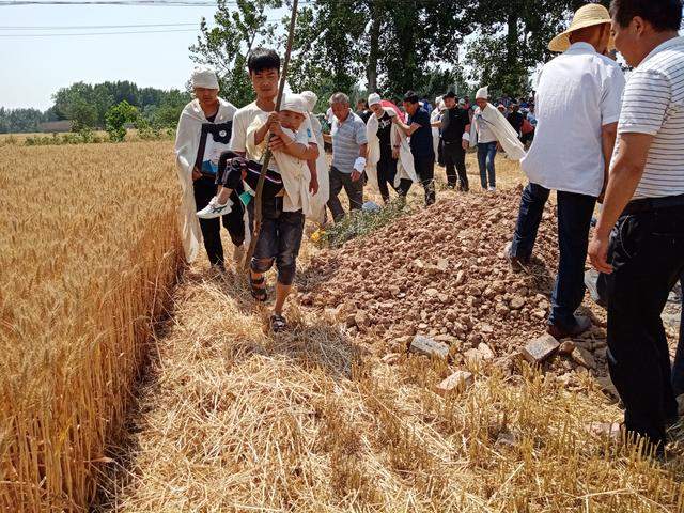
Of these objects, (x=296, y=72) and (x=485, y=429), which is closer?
(x=485, y=429)

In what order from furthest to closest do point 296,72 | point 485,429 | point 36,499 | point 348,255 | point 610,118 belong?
1. point 296,72
2. point 348,255
3. point 610,118
4. point 485,429
5. point 36,499

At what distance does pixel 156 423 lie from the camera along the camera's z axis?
8.48 feet

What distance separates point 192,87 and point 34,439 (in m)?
3.34

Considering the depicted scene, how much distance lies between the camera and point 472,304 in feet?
11.8

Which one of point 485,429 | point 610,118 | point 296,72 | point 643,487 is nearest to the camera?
point 643,487

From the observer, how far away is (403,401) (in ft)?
9.08

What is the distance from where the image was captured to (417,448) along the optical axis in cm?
231

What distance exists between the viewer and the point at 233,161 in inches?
133

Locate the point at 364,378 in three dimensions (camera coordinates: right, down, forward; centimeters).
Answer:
(13, 70, 289)

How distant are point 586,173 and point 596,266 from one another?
1018 mm

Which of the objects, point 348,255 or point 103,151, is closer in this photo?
point 348,255

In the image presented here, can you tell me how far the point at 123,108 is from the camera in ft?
127

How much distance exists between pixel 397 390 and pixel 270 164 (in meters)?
1.73

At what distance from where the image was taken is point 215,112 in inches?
177

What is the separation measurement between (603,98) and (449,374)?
6.06ft

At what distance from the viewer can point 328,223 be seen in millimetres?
6332

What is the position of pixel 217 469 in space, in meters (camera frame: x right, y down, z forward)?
(-0.55, 0.94, 2.22)

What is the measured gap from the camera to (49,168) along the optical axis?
1030 centimetres

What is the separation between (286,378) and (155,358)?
0.96 metres

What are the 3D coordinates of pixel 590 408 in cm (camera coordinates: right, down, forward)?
(132, 81, 268)

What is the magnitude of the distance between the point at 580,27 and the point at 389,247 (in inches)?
92.7

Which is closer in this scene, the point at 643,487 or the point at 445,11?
the point at 643,487
